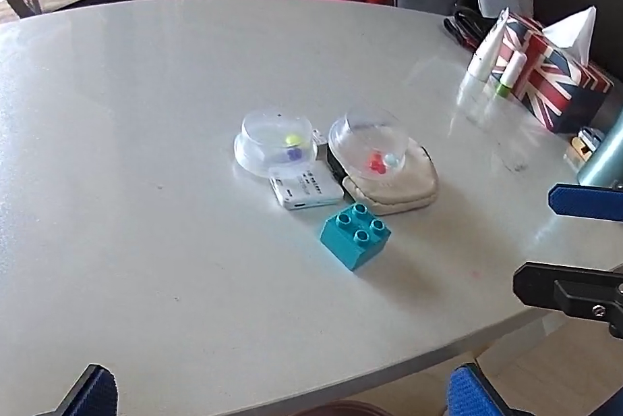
The side of the image the flag tissue box at pixel (560, 88) must move toward to reach the teal toy brick at pixel (354, 234) is the left.
the on-screen vertical direction for getting the teal toy brick at pixel (354, 234) to the flag tissue box at pixel (560, 88) is up
Pushing the teal toy brick at pixel (354, 234) to the flag tissue box at pixel (560, 88) moves it, in depth from the camera, farther
